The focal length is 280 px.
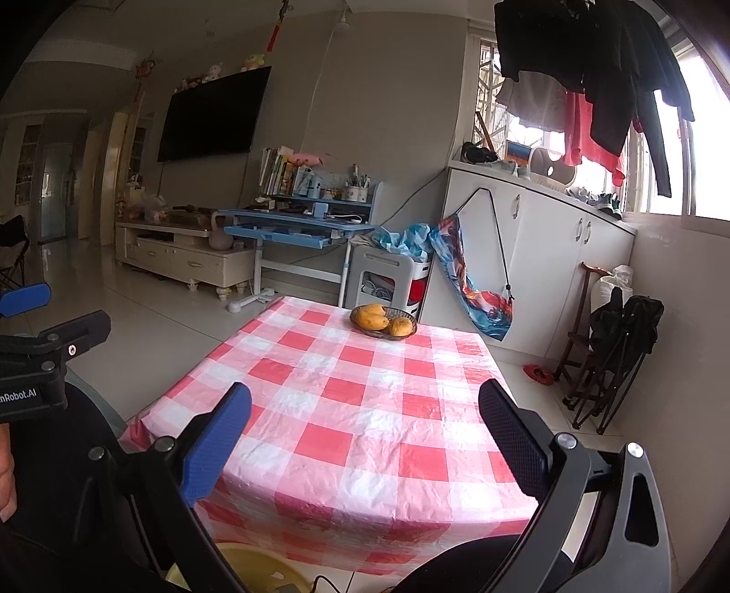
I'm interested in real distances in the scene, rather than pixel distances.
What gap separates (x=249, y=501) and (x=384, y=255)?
1.239m

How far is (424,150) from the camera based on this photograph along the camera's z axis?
4.583ft

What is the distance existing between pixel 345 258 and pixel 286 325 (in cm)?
98.4

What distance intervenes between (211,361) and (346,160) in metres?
1.497

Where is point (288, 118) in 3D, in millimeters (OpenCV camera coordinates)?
(-502, -1233, 1492)

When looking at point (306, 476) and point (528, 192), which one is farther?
point (528, 192)

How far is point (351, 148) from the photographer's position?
4.869 ft

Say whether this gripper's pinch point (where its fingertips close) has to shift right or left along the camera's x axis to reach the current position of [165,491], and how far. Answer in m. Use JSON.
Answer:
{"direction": "left", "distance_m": 0.050}

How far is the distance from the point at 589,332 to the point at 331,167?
1709 millimetres

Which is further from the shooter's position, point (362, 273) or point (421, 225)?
point (362, 273)

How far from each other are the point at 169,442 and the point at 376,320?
1.647ft

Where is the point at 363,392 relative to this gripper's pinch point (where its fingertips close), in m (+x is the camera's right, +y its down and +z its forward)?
(-0.003, 0.084, 0.249)

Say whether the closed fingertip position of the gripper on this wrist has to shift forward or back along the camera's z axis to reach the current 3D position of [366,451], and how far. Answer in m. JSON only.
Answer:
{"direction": "forward", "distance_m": 0.144}

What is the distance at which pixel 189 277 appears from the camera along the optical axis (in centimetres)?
158.8

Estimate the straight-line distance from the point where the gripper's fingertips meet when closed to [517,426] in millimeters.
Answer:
72

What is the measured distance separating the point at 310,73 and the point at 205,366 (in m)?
1.924

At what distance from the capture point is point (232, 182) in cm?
172.6

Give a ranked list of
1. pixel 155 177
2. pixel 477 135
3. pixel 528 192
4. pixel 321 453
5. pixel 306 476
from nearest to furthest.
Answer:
1. pixel 306 476
2. pixel 321 453
3. pixel 528 192
4. pixel 477 135
5. pixel 155 177

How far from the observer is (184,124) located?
1.614 meters

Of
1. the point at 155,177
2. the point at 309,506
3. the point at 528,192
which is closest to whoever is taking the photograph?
the point at 309,506

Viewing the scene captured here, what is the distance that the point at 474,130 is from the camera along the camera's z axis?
145.6 cm

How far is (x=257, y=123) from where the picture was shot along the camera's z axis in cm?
154.5

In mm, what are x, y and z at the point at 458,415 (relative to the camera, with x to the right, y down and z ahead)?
(129, 150, 351)

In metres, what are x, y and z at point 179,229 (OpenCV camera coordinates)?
(-1.255, -0.520, 1.541)

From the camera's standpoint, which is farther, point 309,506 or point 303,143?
point 303,143

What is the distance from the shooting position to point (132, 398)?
2.235 feet

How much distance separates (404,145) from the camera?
141.3cm
